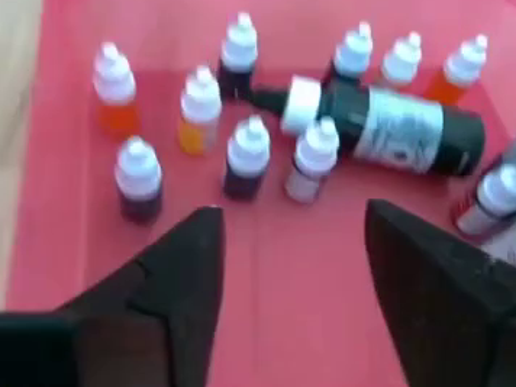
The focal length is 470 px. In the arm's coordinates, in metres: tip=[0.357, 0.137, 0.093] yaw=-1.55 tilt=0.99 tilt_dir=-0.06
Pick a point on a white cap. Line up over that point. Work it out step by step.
White cap: at (115, 84)
Where the gripper would land: (248, 324)
Offset right in the picture ≈ -0.061 m
Offset up in the picture ≈ 0.083 m
Picture right, in the arm's axes = (cos(yaw), sin(yaw)) = (cos(-1.55), sin(-1.55)) = (0.021, -1.000)
Picture up, in the arm's axes = (-sin(yaw), cos(yaw)) = (1.000, 0.021)
Move = offset right × picture right + offset up × picture up = -0.061 × (0.021, -1.000) + 0.083 × (1.000, 0.021) = (0.082, 0.063) m
Goal = tip + move = (0.357, 0.137) + (0.082, 0.063) = (0.439, 0.200) m
Distance to move = √(0.082² + 0.063²) = 0.103 m
Already lined up (within 0.02 m)? 0.103 ≥ 0.02, so no
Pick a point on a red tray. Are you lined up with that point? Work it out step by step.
Red tray: at (302, 344)
Where the gripper would land: (248, 324)
Offset right in the picture ≈ 0.022 m
Offset up in the picture ≈ -0.007 m
Picture right, in the arm's axes = (cos(yaw), sin(yaw)) = (cos(-1.55), sin(-1.55)) = (0.021, -1.000)
Picture up, in the arm's axes = (-sin(yaw), cos(yaw)) = (1.000, 0.021)
Move = offset right × picture right + offset up × picture up = 0.022 × (0.021, -1.000) + (-0.007) × (1.000, 0.021) = (-0.007, -0.022) m
Goal = tip + move = (0.357, 0.137) + (-0.007, -0.022) = (0.350, 0.115) m
Distance to move = √((-0.007)² + (-0.022)²) = 0.023 m
Lined up (within 0.02 m)? 0.023 ≥ 0.02, so no
